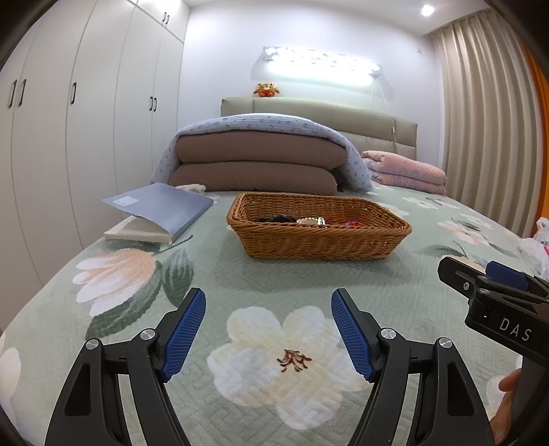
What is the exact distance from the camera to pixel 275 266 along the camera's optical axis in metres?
0.295

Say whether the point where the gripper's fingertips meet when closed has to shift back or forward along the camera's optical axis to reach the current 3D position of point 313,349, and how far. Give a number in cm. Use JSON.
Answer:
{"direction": "forward", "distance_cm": 3.6}

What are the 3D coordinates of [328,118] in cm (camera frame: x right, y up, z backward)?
(49.5, 98.8, -156.7)

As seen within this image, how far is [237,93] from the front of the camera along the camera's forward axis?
1.666 metres

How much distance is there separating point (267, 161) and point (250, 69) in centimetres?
157.4

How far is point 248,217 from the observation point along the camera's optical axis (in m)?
0.408

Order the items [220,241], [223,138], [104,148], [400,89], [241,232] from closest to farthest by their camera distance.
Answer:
[241,232]
[220,241]
[223,138]
[104,148]
[400,89]

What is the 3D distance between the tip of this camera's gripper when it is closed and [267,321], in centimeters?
8.5

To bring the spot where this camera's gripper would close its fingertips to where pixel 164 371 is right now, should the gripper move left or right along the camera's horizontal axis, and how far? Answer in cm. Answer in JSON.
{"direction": "left", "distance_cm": 3.6}

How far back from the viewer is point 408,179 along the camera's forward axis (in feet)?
3.864

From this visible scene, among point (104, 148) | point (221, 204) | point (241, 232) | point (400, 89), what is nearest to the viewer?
point (241, 232)

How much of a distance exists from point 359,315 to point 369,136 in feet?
6.452

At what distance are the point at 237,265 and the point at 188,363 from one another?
0.533 feet

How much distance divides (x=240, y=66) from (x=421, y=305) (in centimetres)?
221.8

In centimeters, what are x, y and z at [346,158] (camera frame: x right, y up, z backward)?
(28.8, 28.8, -72.9)

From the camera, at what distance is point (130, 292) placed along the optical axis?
0.215 meters

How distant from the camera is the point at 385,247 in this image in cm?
29.5

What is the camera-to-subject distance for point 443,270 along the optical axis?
0.382 ft

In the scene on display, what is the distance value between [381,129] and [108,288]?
2095 millimetres

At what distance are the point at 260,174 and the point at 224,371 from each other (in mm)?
645

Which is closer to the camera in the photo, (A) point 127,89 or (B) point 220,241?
(B) point 220,241

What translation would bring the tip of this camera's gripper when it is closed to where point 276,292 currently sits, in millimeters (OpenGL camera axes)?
(7, -33, -111)

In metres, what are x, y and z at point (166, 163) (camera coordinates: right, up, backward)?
(-0.386, 0.266, -0.696)

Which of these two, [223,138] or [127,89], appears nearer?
[223,138]

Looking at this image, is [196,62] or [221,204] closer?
[221,204]

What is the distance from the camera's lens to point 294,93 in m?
1.651

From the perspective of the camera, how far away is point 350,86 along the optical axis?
61.94 inches
